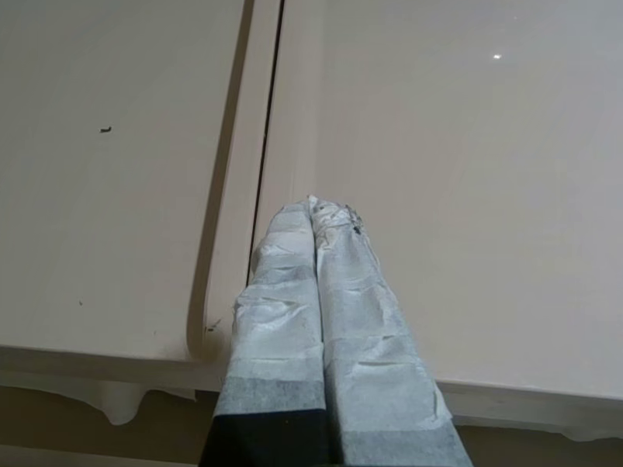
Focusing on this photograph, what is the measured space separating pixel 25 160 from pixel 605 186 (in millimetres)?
332

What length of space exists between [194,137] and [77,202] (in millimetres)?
76

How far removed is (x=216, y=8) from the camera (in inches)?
13.50

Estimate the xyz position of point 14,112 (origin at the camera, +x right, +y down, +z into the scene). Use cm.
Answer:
(-18.3, -7.4, 29.0)

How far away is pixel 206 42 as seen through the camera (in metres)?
0.328

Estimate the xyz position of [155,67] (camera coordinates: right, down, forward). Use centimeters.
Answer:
(-10.1, -10.8, 31.4)

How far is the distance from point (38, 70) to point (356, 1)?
0.219 meters

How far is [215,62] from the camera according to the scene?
1.047 ft

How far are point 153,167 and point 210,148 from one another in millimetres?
35

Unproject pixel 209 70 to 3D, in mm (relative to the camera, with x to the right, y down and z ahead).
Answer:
(-67, -105, 316)

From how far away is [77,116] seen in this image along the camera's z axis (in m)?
0.292

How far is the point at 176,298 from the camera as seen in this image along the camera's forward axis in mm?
241

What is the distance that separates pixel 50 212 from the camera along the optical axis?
0.260 meters

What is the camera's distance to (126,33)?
32.7 cm

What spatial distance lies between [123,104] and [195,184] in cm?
7.6

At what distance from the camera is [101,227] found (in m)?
0.258

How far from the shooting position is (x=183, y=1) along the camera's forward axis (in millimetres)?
345
